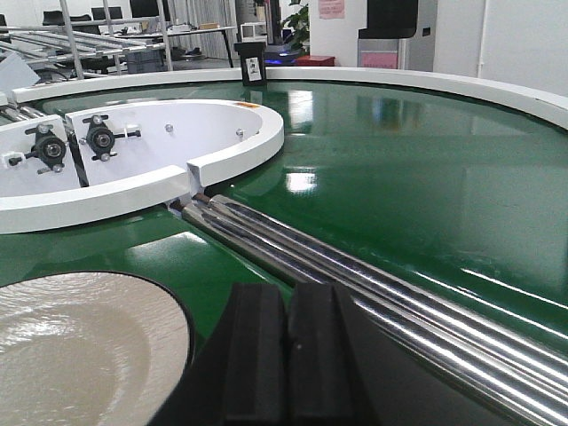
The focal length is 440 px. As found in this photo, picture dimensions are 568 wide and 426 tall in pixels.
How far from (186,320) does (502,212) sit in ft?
1.268

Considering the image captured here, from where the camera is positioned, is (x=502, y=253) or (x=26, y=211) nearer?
(x=502, y=253)

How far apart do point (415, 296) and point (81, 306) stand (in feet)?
0.918

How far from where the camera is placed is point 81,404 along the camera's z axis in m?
0.282

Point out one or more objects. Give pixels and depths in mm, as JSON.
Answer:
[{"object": "disk", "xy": [80, 347], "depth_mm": 326}]

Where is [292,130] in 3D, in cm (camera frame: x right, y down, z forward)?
(1.9, -14.2, 91.3)

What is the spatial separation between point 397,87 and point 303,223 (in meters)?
0.849

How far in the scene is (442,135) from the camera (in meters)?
0.811

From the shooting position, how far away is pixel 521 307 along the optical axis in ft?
1.174

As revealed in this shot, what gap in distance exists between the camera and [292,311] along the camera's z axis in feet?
0.337

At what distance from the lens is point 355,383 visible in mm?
78

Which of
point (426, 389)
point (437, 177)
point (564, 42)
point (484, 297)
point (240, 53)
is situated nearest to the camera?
point (426, 389)

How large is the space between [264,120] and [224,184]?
23.6 cm

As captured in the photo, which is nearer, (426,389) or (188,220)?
(426,389)

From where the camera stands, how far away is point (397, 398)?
72 mm

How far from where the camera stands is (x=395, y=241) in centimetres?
46.8

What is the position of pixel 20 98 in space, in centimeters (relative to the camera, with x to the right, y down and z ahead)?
(-80.1, -30.2, 134.0)

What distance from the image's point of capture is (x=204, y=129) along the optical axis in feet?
3.413
